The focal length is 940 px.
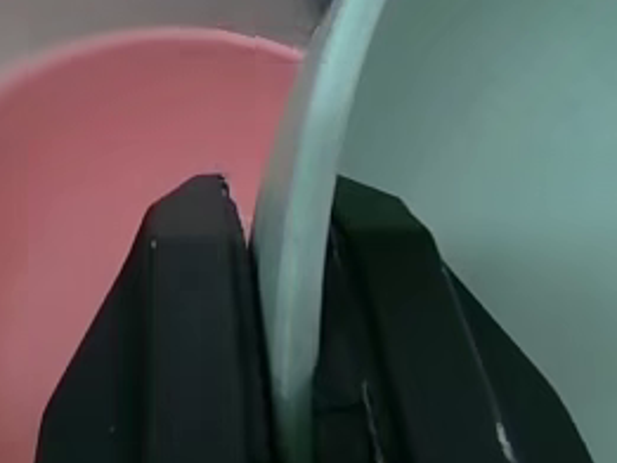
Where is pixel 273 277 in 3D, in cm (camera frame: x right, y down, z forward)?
(-0.3, 0.3, 7.2)

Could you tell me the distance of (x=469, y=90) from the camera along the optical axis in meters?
0.119

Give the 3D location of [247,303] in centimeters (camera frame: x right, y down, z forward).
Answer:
(-0.5, 0.5, 7.0)

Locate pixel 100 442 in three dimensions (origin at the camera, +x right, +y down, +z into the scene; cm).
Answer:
(-1.4, 1.4, 6.2)

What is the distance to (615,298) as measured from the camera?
13.6 cm

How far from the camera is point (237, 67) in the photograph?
200 mm

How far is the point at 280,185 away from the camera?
7.4cm

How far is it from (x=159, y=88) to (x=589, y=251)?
0.100 meters

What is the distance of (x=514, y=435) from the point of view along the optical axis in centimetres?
6.6

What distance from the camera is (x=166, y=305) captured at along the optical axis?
6.7 cm

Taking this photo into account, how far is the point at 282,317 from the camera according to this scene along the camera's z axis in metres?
0.070

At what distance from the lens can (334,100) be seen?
2.82 inches

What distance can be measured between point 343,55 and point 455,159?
0.169ft

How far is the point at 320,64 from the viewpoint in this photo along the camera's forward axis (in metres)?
0.072
